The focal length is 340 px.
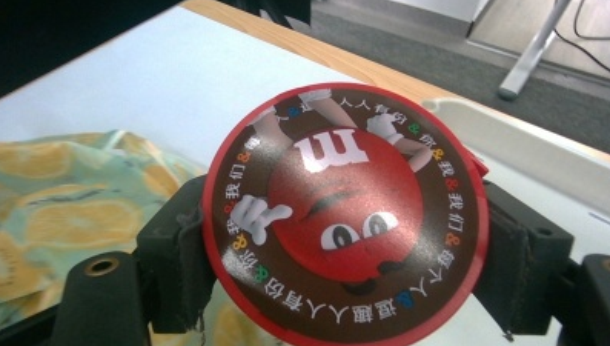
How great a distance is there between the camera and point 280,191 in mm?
76

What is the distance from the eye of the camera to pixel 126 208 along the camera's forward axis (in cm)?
20.3

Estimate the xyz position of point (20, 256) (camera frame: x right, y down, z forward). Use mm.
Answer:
(-166, 48, 194)

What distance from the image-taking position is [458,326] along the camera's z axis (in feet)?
0.689

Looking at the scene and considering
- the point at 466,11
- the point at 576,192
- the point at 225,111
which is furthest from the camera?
the point at 466,11

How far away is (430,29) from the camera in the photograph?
1.578m

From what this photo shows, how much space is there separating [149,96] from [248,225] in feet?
1.115

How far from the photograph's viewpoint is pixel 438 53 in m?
1.471

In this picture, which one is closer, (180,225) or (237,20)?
(180,225)

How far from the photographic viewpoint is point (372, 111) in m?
0.083

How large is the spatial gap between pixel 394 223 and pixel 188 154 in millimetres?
269

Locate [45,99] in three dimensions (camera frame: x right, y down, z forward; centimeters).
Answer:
(-28.5, -8.1, 36.5)

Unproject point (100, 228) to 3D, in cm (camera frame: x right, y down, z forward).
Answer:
(-12.1, 3.3, 19.6)

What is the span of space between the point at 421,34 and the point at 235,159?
1.711 meters

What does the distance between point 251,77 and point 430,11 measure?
4.814 ft

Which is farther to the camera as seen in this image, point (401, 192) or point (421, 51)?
point (421, 51)

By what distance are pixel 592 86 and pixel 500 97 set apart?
373 millimetres

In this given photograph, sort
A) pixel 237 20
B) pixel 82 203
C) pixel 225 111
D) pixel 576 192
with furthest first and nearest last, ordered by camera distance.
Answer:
pixel 237 20 > pixel 225 111 > pixel 576 192 > pixel 82 203

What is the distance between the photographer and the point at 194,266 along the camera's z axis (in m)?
0.071

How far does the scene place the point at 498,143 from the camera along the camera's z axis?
276mm

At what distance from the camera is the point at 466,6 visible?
4.748ft

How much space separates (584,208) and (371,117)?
0.265 m

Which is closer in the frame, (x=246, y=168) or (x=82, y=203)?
(x=246, y=168)
